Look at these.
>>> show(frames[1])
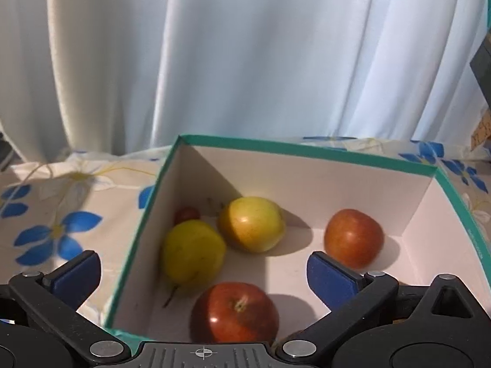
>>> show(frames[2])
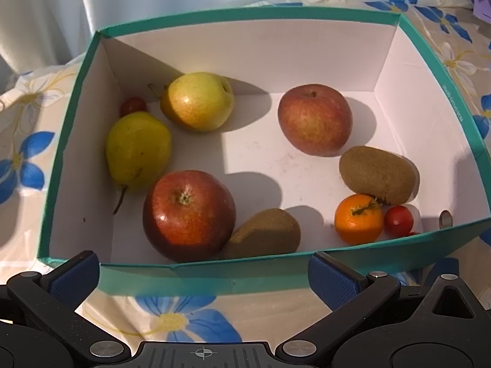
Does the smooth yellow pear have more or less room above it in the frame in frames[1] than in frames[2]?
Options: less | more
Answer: more
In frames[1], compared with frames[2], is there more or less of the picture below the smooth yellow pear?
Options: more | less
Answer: less
